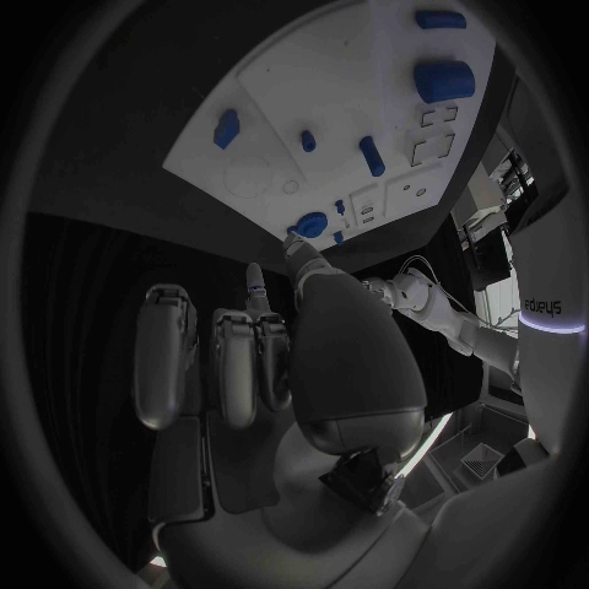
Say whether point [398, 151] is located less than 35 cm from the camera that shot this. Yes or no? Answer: Yes
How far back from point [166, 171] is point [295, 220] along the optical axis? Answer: 15.3 cm more distance.
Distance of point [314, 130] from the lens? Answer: It's about 13.0 cm away.
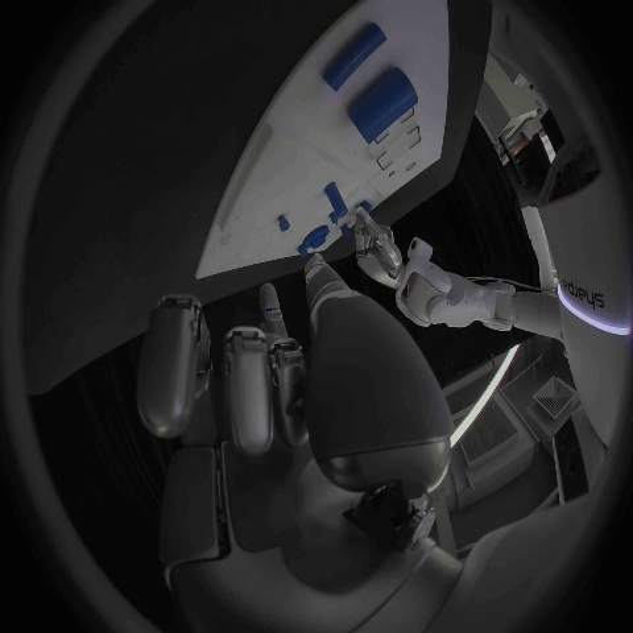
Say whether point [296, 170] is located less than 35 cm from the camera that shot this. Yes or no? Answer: Yes
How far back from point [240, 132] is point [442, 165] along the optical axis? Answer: 23.5 cm more distance.
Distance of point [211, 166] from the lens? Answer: It's about 11.7 cm away.
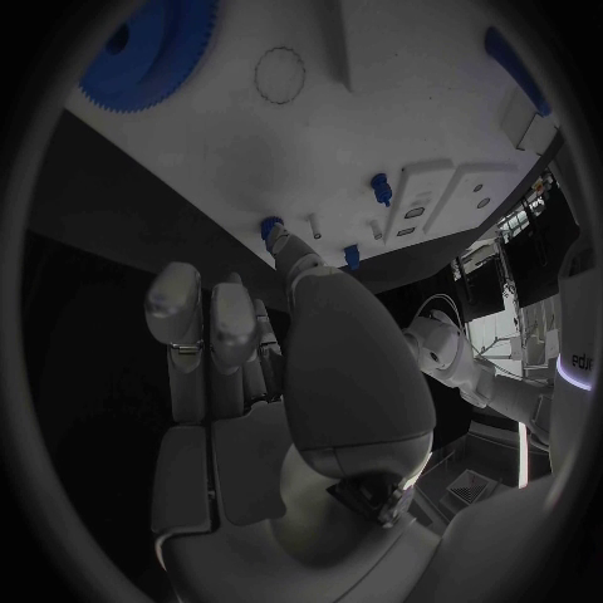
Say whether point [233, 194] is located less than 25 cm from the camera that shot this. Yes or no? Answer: Yes
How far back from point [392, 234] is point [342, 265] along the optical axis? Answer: 9.0 cm more distance.
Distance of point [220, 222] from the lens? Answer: It's about 12.8 cm away.
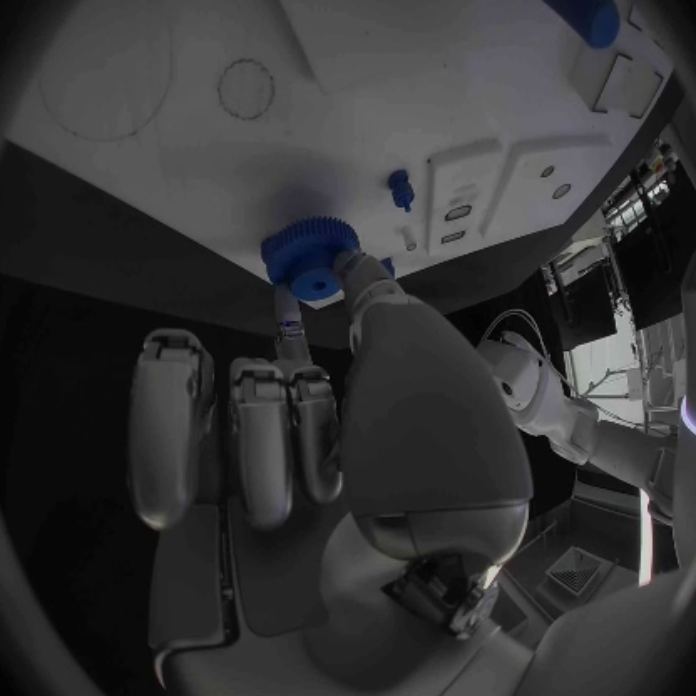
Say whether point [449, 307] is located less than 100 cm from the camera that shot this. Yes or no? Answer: Yes
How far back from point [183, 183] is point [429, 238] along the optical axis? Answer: 11.0 cm more distance.
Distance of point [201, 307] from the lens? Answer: It's about 21.9 cm away.
